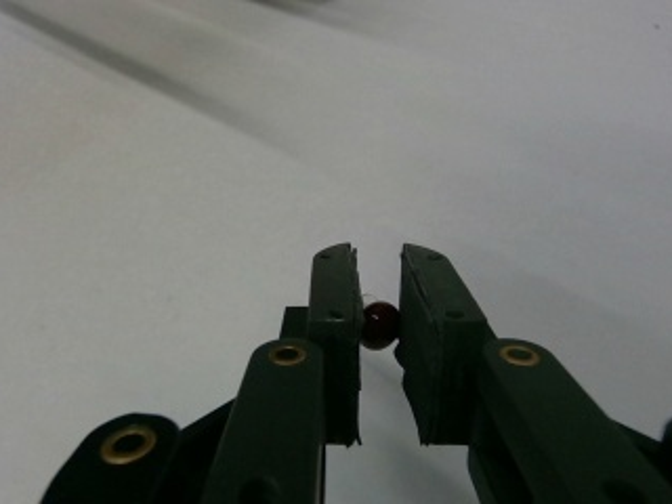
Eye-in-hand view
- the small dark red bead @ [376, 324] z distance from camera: 3.4in.
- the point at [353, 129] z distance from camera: 7.0in.
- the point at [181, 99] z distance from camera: 8.0in.
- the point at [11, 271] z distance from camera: 6.8in.
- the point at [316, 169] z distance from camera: 6.7in.
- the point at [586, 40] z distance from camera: 7.0in.
